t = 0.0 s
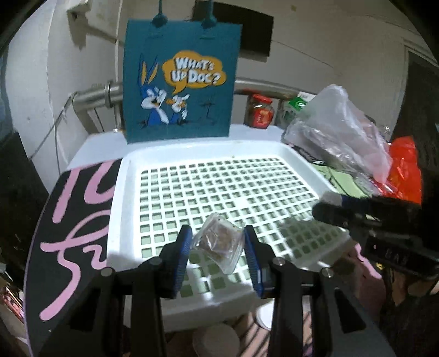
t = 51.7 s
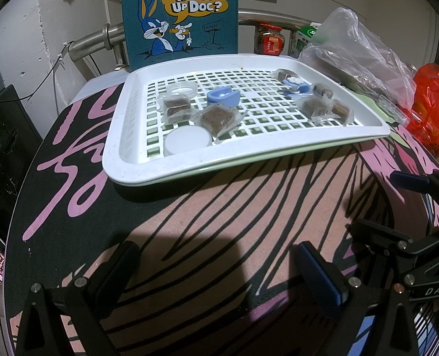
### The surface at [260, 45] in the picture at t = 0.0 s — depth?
Around 106.4 centimetres.

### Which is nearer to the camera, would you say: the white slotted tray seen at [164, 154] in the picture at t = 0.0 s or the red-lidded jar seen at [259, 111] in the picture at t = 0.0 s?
The white slotted tray.

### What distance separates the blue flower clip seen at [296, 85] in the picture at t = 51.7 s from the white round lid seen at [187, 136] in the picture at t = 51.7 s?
Around 16.3 centimetres.

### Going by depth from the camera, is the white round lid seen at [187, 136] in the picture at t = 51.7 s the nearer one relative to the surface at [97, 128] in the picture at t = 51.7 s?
Yep.

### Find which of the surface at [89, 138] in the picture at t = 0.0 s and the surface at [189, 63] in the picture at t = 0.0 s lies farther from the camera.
The surface at [89, 138] in the picture at t = 0.0 s.

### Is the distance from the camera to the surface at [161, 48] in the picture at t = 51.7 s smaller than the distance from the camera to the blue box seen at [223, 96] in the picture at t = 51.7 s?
Nope.

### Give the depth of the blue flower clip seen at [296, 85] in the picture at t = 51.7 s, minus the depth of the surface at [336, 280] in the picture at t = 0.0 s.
14.8 centimetres.

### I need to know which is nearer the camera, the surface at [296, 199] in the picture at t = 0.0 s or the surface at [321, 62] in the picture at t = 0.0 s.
The surface at [296, 199] in the picture at t = 0.0 s.

